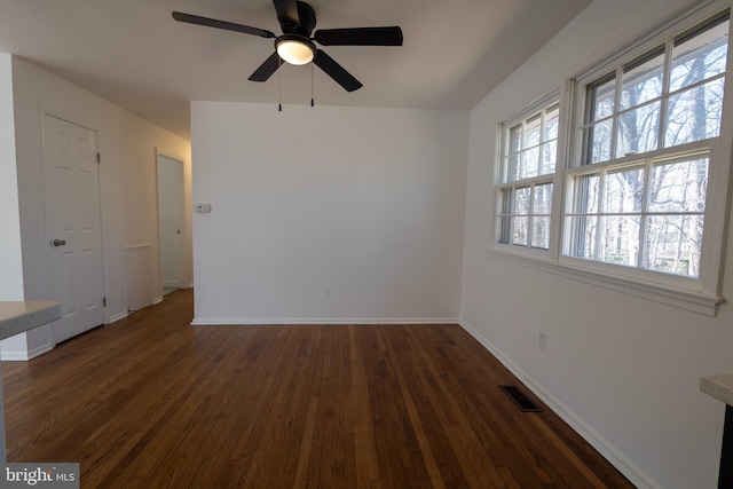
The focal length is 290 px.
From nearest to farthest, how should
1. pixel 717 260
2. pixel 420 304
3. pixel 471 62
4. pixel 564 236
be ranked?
pixel 717 260
pixel 564 236
pixel 471 62
pixel 420 304

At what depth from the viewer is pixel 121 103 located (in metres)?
3.36

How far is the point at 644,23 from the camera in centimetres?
141

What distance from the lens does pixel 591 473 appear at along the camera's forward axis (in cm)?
147

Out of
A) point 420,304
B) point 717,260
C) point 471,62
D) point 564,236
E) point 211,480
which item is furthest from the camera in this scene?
point 420,304

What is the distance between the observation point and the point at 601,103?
5.87 ft

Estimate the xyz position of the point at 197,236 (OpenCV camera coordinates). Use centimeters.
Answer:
(-193, -9, 335)

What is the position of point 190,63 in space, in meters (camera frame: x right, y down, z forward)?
(-1.46, -1.51, 2.44)

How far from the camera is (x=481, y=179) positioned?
10.3 ft

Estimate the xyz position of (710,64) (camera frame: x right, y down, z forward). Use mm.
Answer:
(1445, -755, 1230)

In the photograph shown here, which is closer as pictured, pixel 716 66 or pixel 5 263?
pixel 716 66

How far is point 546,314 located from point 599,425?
2.22ft

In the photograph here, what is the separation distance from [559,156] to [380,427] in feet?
6.91

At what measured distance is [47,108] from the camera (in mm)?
2662

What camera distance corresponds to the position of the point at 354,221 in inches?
136

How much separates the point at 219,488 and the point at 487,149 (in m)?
3.32

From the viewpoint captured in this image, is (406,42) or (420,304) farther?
(420,304)

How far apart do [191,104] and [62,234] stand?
1798 millimetres

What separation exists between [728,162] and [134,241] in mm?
5166

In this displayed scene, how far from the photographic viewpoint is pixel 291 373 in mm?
2375

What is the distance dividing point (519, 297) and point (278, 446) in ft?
6.65

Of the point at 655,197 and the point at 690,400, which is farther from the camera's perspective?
the point at 655,197

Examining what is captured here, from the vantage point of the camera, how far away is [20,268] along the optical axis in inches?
97.2
